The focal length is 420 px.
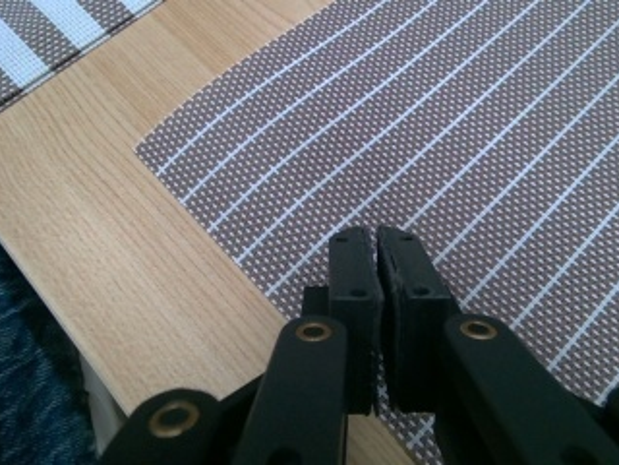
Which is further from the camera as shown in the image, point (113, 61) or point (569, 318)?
point (113, 61)

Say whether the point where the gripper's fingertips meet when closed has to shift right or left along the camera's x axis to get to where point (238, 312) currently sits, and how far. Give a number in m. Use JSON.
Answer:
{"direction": "left", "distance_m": 0.036}

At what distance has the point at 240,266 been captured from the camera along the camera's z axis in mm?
129

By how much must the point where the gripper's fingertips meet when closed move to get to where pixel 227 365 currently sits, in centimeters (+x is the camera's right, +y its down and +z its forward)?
(-3.8, 3.0, 0.5)

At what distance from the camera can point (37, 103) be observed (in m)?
0.152

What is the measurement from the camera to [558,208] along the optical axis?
13.1cm

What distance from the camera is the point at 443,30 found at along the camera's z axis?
0.513 feet

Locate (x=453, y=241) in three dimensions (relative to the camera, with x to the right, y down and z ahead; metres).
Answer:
(0.045, 0.003, 0.129)

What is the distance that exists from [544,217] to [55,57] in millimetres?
179

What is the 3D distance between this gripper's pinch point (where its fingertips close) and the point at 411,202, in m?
0.033

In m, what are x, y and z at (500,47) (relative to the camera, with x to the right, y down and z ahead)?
(0.072, -0.069, 0.153)

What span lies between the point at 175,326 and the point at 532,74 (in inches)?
5.87

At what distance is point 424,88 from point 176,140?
8.9cm

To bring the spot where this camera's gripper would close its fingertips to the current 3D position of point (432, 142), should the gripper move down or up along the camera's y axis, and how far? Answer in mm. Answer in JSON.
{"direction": "up", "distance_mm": 37}

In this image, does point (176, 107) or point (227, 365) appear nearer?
point (227, 365)

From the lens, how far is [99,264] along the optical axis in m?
0.130

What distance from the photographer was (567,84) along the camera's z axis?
147 mm

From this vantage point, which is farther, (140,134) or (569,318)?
(140,134)

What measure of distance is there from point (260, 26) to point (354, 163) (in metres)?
0.068

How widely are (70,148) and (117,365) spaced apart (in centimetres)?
7.4

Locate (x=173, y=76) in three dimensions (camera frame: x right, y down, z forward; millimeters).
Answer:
(-48, -56, 153)

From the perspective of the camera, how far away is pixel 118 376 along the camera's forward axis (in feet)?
0.392

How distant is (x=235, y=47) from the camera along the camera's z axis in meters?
0.157

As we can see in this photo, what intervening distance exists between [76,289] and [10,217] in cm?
3.5

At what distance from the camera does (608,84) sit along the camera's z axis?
14.6cm
